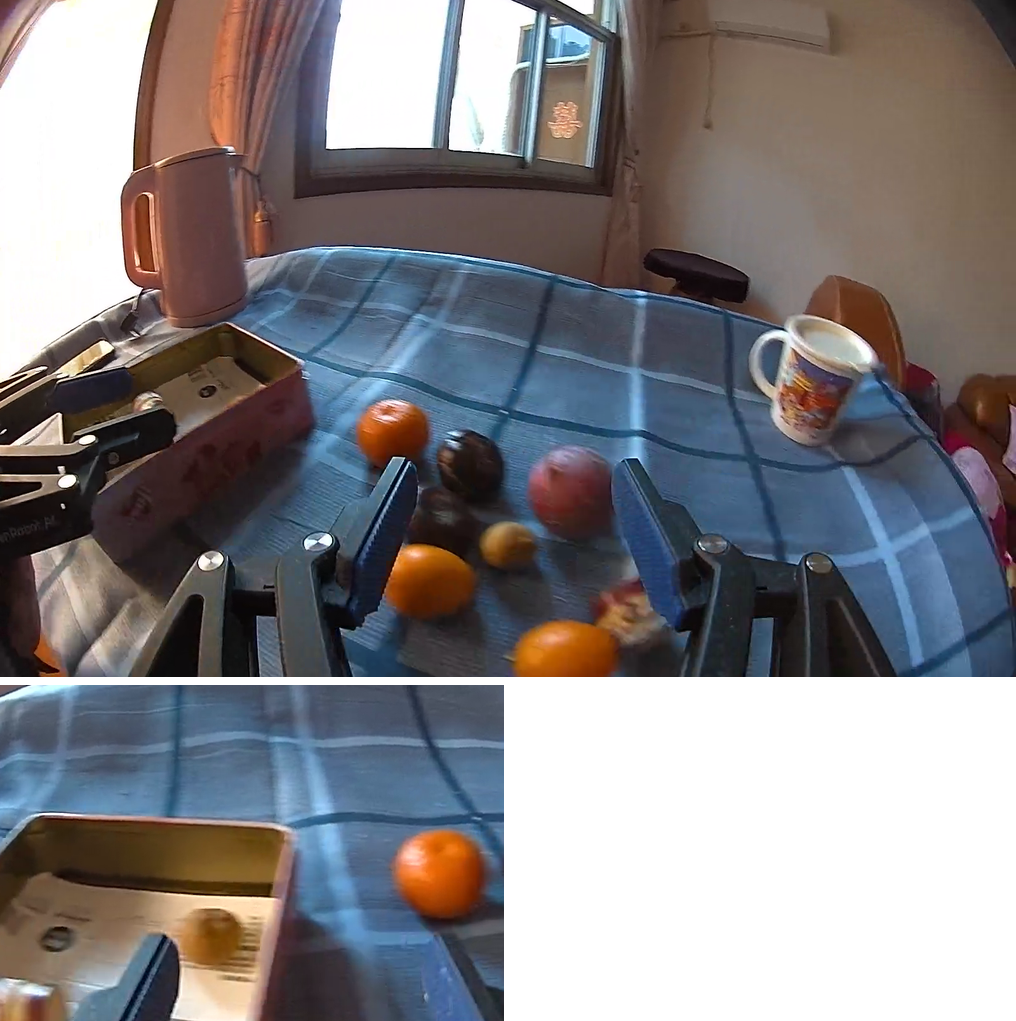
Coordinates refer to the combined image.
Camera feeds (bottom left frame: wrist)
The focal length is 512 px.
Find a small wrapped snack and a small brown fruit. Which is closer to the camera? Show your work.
Small wrapped snack: pixel (24, 1011), depth ≈ 15.9 cm
Small brown fruit: pixel (212, 934), depth ≈ 22.1 cm
Compare the depths: 15.9 < 22.1
Closer: small wrapped snack
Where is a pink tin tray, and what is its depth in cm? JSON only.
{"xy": [260, 994], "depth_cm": 15.3}
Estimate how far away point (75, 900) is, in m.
0.258
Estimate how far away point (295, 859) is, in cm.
22.8
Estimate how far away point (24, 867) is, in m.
0.249
